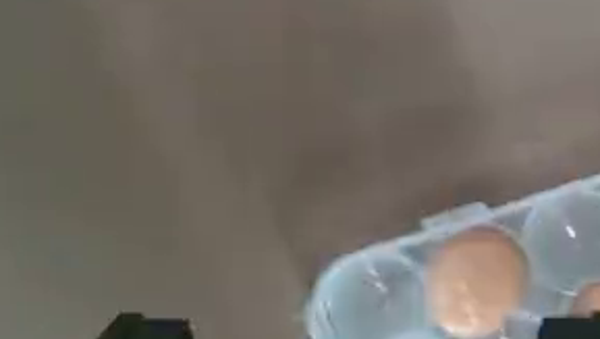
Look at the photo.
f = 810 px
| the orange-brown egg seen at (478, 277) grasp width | 4.4 cm |
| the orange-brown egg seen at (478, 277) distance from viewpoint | 34.1 cm |
